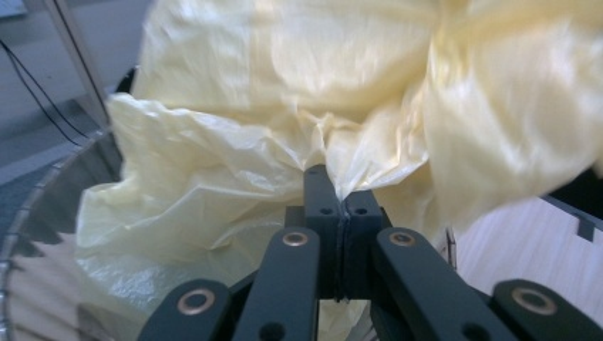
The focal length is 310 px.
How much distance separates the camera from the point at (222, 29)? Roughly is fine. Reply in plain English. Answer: The picture puts the point at (222, 29) at a depth of 6 inches.
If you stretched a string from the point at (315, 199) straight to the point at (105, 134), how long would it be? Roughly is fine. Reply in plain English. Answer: The straight-line distance between the point at (315, 199) and the point at (105, 134) is 6 inches.
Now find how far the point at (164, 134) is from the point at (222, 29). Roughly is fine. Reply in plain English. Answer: The point at (222, 29) and the point at (164, 134) are 2 inches apart.
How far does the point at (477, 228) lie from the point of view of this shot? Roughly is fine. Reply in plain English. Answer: Measured from the camera, the point at (477, 228) is 19 inches away.
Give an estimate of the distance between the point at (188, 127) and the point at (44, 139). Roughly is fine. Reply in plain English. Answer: The distance from the point at (188, 127) to the point at (44, 139) is 67 inches.
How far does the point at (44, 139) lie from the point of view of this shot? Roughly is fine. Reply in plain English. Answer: The camera's distance to the point at (44, 139) comes out to 55 inches.
